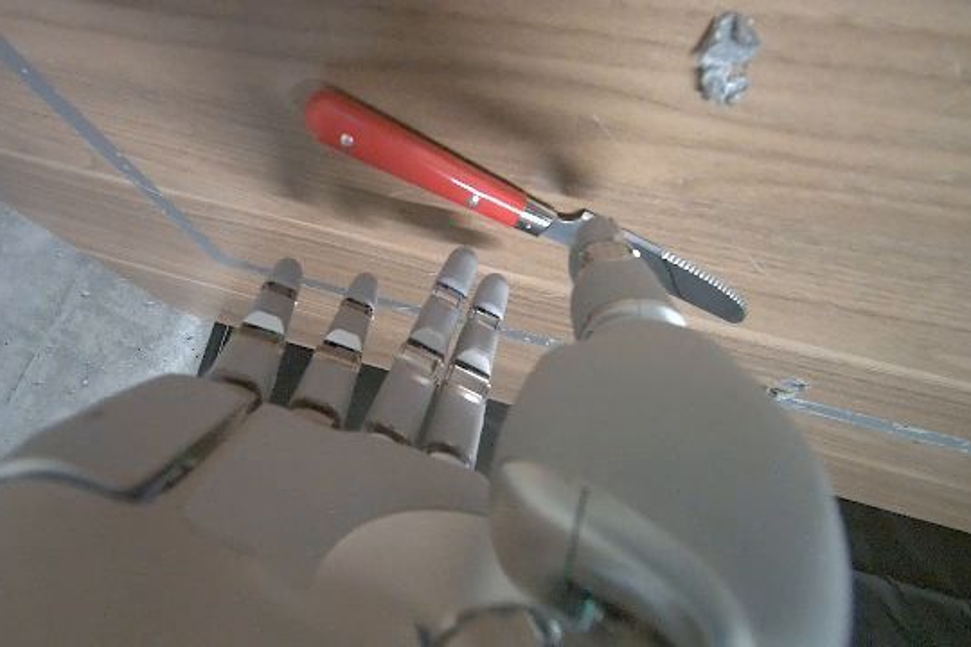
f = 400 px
Tell me how far into the scene the smooth red handle at (x=351, y=126) sits, measured from the camera. Give it in cm. Answer: 14.2
How long is the smooth red handle at (x=351, y=126) please (cm)? Answer: 8.7
